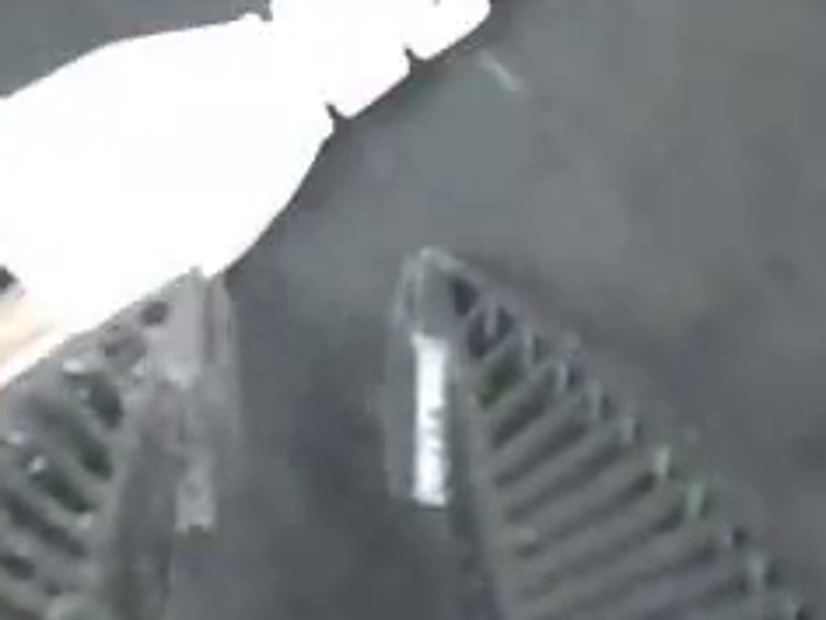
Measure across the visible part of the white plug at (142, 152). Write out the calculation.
Physical span: about 1.9 cm
Edge pixels: (86, 52), (211, 275)
Span in the image = sqrt((211 - 86)^2 + (275 - 52)^2) = 256 px
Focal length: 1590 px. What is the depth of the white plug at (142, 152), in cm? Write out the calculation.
Distance from the camera = focal length * physical span / span in the image = 1590 * 1.9 / 256 = 11.8 cm
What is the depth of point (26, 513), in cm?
9.8
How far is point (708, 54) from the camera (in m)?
0.128
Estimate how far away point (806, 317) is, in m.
0.134
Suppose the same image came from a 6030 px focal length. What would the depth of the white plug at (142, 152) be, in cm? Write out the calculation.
Distance from the camera = focal length * physical span / span in the image = 6030 * 1.9 / 256 = 44.8 cm
